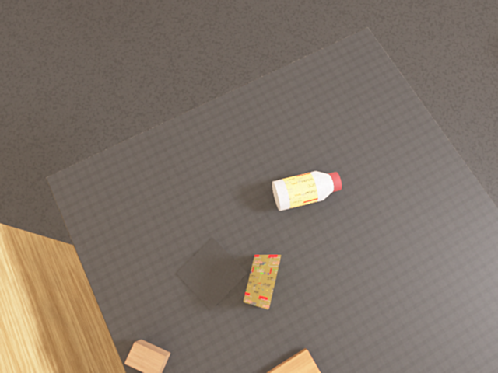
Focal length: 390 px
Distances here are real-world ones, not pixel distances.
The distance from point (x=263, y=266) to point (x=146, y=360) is 8.1 in.
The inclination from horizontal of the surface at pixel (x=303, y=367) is 0°.
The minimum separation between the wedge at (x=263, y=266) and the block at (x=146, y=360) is 5.1 in.
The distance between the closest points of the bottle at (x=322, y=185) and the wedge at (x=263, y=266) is 2.9 in.
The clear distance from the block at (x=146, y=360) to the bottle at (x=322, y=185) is 10.5 in.
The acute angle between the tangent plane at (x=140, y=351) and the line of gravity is 90°.
